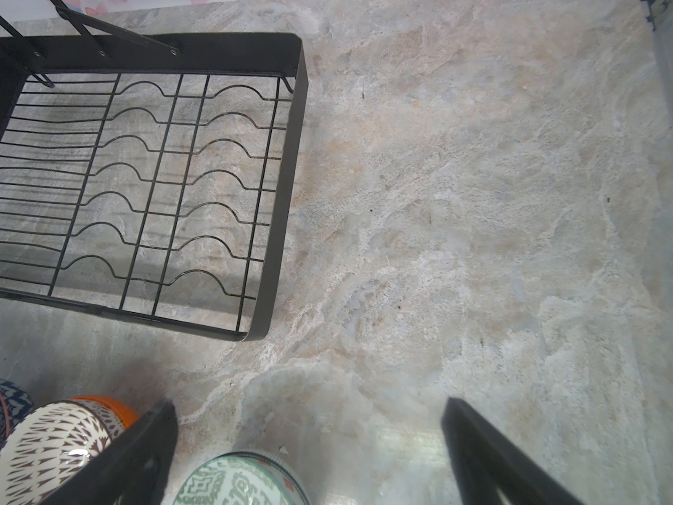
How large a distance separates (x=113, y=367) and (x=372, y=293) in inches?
11.19

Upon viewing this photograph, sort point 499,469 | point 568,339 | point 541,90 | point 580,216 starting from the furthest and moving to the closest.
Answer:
point 541,90
point 580,216
point 568,339
point 499,469

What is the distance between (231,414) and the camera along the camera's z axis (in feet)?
0.882

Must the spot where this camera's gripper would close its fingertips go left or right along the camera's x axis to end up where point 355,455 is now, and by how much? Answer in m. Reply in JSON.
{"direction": "right", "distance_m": 0.025}

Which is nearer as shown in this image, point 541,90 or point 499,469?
point 499,469

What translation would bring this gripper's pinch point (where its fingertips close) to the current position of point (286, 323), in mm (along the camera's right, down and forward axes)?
(-43, 18, 192)

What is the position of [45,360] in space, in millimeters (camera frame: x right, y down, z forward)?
(-326, 113, 286)

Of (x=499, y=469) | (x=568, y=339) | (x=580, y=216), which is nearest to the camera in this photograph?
(x=499, y=469)

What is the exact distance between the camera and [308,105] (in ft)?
1.119

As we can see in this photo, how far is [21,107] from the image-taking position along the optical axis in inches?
14.29

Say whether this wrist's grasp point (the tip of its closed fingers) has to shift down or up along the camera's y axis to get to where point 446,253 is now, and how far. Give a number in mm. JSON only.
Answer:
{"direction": "up", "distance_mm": 50}

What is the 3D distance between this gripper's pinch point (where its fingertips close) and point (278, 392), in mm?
200

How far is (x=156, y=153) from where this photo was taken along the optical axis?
32.7 cm

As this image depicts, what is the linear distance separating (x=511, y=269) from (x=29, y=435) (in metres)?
0.452

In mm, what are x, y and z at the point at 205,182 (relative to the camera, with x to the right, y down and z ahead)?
(-155, -77, 318)

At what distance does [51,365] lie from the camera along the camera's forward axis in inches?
11.22

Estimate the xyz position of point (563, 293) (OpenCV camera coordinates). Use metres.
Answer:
(0.208, 0.035, 0.283)

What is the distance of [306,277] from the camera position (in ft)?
0.970

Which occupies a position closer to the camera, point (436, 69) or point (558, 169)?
point (558, 169)

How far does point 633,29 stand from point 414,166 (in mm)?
278

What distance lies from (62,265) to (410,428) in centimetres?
41.7

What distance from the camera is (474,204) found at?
1.003ft

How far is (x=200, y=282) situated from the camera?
0.297m

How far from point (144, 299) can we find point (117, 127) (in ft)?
0.711

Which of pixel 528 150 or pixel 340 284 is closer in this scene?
pixel 340 284

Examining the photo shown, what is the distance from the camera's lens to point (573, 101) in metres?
0.327

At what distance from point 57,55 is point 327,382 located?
486mm
